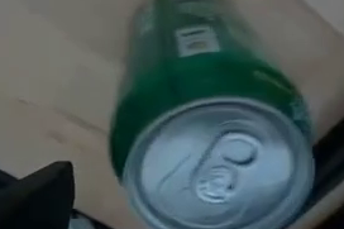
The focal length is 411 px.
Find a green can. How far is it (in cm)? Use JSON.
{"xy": [212, 153], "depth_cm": 11.2}
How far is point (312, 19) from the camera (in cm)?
22.4
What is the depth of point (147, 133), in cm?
10.7
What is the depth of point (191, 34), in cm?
13.1
